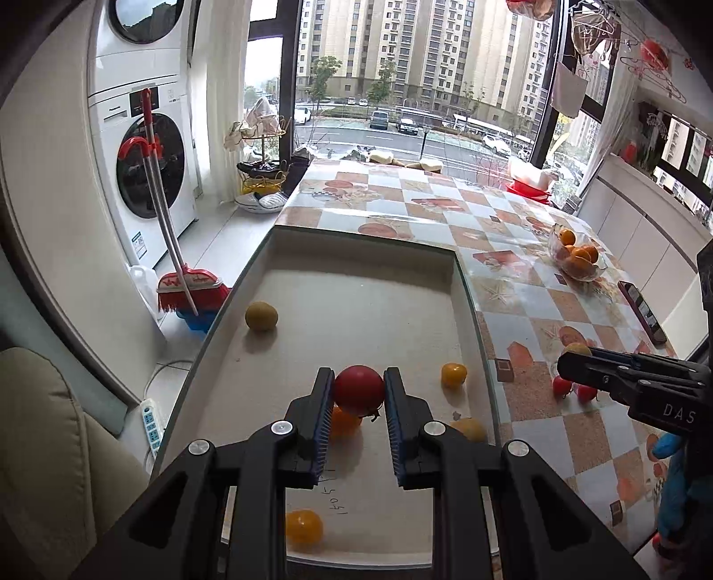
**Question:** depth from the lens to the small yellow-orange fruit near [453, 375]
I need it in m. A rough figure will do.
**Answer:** 0.20 metres

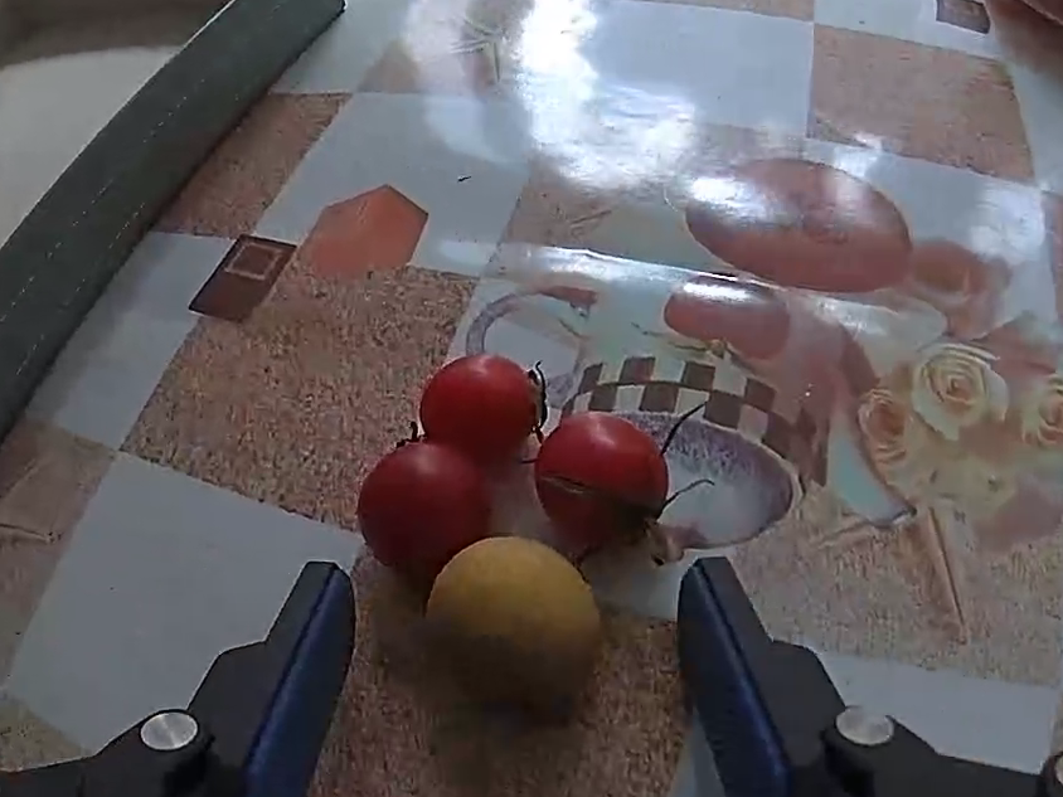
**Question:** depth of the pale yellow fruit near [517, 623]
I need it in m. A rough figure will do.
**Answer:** 0.11 metres

